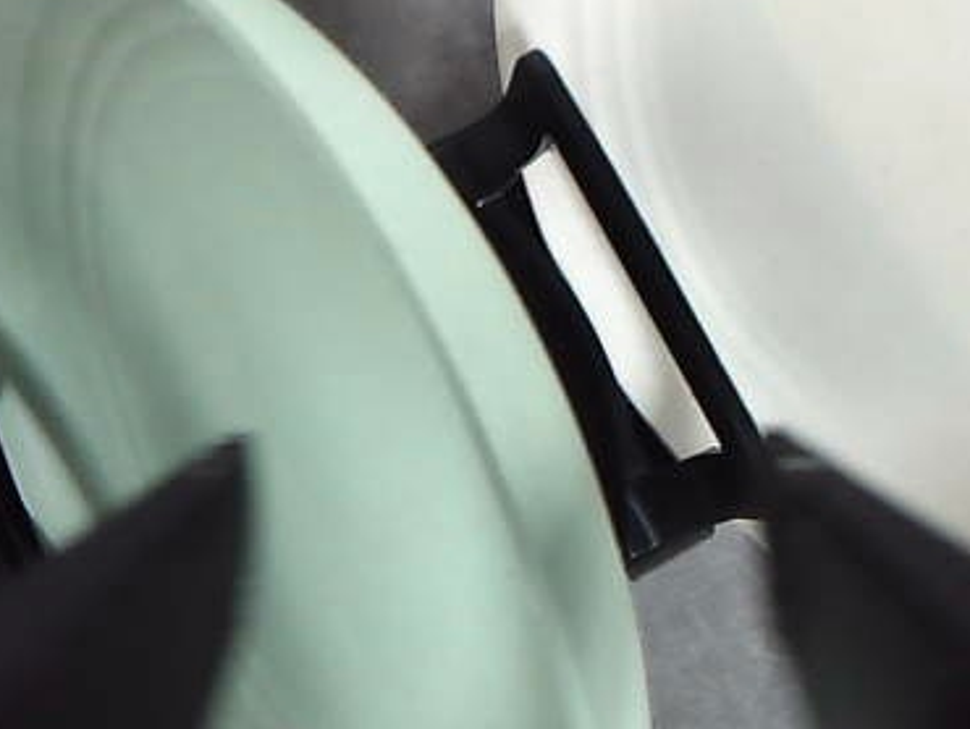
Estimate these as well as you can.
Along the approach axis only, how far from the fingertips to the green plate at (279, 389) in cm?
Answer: 7.5
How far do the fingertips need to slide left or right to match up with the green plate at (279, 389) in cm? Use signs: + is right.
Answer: -4.0
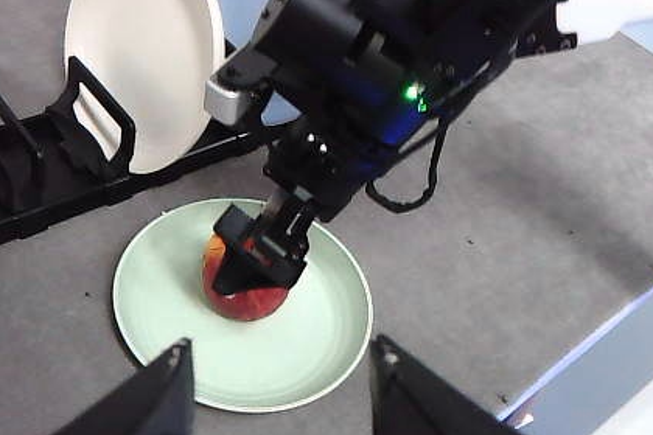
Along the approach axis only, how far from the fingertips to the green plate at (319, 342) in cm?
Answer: 36.4
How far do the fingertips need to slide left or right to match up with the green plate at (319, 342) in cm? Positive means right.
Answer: +2.8
